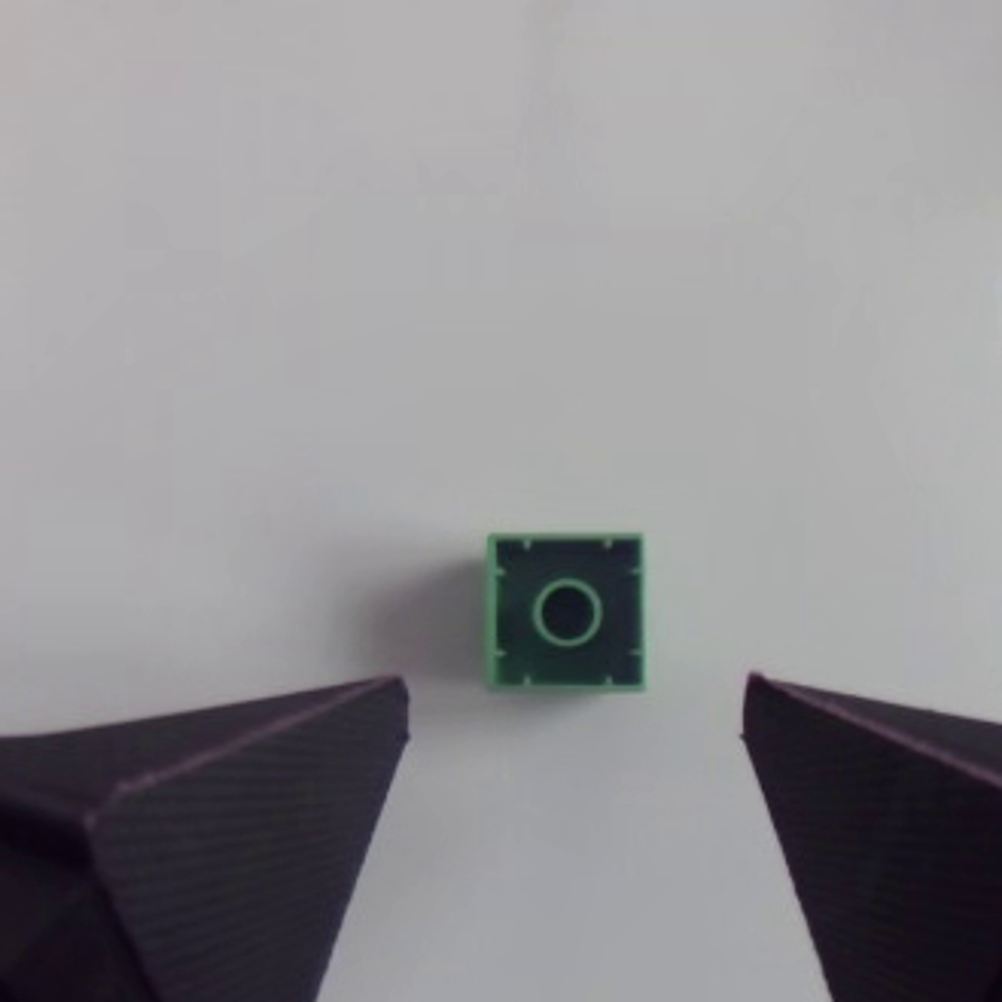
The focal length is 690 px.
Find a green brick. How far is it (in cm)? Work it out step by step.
Pixel: (561, 577)
Endpoints: (485, 612), (641, 612)
Apparent size = 641 - 485 = 156 px
True size: about 3.1 cm
Distance = focal length * true size / apparent size = 690 * 3.1 / 156 = 13.7 cm
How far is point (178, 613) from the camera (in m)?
0.15
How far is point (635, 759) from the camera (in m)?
0.15
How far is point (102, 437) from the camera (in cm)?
16.0
